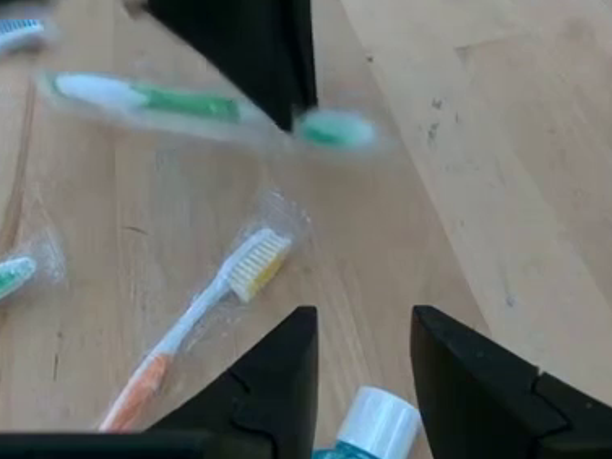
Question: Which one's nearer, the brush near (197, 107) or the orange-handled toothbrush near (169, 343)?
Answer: The orange-handled toothbrush.

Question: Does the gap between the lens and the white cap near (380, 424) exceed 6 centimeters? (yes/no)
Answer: Yes.

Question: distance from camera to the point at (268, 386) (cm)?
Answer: 6.9 centimeters.

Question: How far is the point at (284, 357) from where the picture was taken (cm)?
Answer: 7.8 centimeters.

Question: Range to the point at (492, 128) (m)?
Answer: 0.249 meters.

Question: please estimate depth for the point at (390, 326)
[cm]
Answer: 19.9 centimeters.

